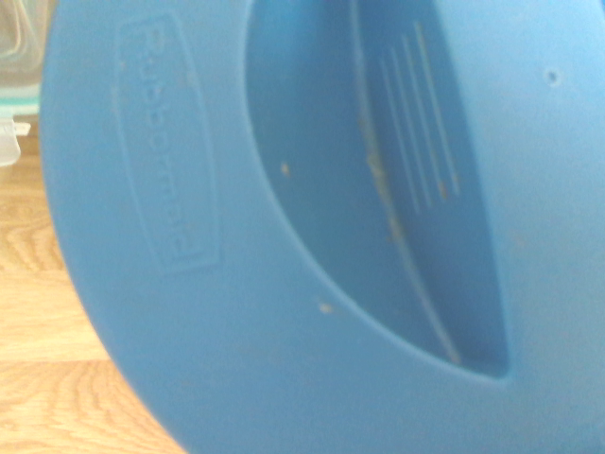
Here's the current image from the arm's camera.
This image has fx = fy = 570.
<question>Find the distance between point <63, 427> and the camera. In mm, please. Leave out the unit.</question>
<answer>311</answer>
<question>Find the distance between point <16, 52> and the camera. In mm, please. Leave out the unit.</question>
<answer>297</answer>
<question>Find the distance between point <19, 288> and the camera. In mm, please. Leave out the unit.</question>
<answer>328</answer>
